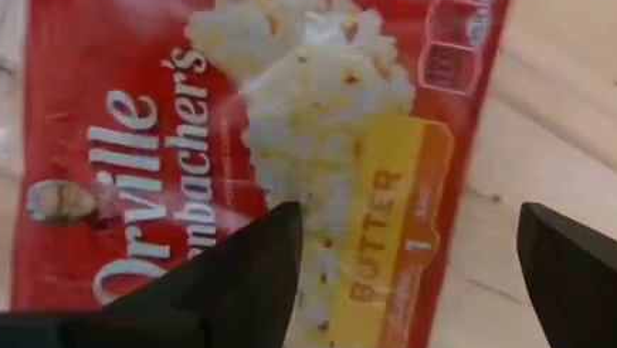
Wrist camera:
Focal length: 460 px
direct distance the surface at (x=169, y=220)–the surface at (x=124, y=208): 1.0 cm.
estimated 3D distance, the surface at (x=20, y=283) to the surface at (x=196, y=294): 7.0 cm.
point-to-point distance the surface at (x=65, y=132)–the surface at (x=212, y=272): 5.7 cm.
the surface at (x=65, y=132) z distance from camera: 10.8 cm.
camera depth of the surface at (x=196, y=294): 6.7 cm.
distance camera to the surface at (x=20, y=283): 11.5 cm.
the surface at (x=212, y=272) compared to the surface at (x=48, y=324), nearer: The surface at (x=48, y=324).
